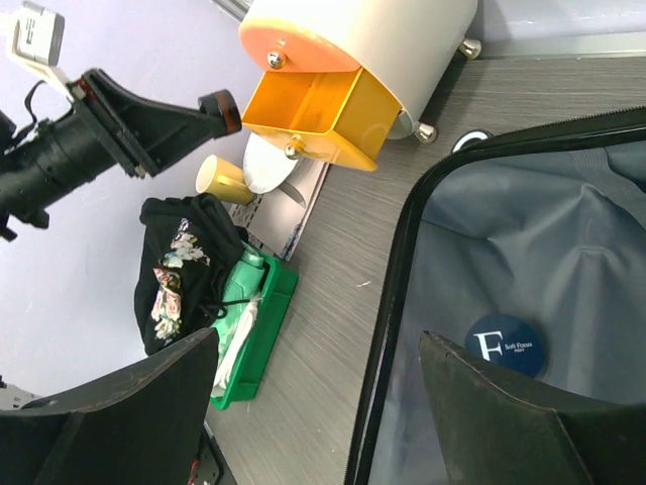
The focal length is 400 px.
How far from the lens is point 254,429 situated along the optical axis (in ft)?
2.02

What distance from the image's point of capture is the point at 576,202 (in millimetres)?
340

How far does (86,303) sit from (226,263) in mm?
485

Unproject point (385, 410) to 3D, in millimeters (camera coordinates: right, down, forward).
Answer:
(53, 147, 343)

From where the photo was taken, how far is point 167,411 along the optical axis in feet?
0.20

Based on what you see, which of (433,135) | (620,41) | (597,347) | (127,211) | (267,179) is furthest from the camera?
(127,211)

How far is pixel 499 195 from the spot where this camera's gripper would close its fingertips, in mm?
274

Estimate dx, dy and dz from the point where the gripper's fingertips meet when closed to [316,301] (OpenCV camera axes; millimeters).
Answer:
(-9, 69, 433)

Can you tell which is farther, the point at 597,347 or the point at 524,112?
the point at 524,112

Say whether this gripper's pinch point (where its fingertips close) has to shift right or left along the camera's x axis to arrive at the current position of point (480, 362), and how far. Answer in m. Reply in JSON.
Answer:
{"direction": "right", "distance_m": 0.035}

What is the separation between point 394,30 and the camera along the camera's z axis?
0.38 m

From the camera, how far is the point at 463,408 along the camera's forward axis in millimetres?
54

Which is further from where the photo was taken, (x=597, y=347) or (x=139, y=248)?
(x=139, y=248)

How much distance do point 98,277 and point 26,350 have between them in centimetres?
20.4

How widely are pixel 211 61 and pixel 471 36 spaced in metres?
0.54

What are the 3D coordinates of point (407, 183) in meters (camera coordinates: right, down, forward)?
(0.107, -0.076, 0.513)

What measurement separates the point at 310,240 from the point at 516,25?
1.274 feet

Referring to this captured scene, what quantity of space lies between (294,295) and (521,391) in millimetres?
587

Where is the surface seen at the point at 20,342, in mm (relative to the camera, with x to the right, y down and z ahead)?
(-629, 206, 810)

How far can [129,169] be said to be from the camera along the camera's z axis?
36.1cm

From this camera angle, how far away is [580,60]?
1.279ft

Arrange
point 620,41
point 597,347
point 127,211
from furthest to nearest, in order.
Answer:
point 127,211 > point 620,41 > point 597,347

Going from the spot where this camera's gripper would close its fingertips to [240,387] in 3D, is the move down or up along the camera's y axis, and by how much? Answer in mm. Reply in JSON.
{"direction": "down", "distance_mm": 22}

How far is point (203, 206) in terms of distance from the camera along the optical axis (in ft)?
2.13

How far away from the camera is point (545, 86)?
1.345 feet

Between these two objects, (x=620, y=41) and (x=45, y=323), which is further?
(x=45, y=323)

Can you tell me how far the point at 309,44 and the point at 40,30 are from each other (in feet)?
0.72
